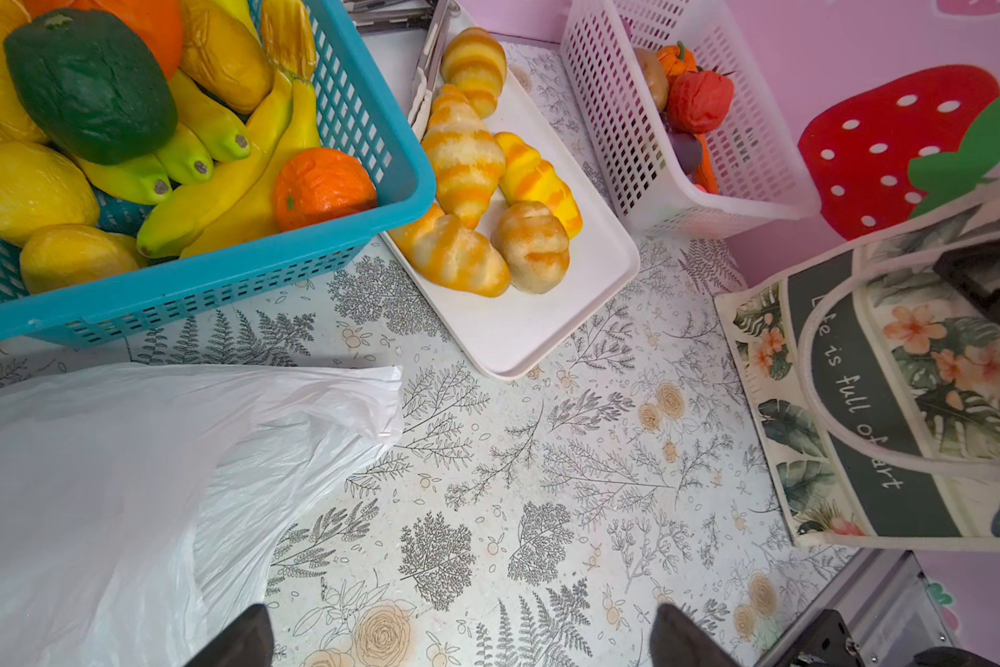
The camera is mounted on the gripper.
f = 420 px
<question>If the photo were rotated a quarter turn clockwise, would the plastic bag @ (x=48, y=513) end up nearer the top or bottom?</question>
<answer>top</answer>
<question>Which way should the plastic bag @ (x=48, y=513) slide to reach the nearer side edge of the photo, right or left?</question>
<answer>left</answer>
